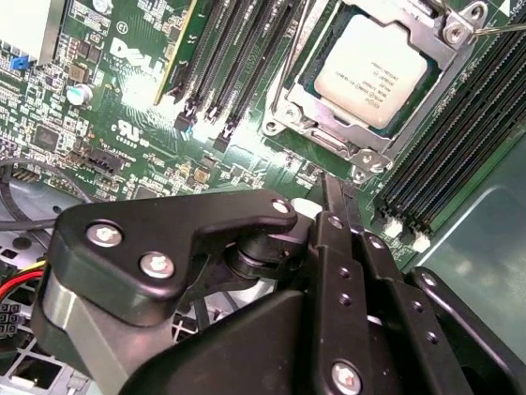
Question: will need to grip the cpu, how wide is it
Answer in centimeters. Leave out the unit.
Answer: 4.3

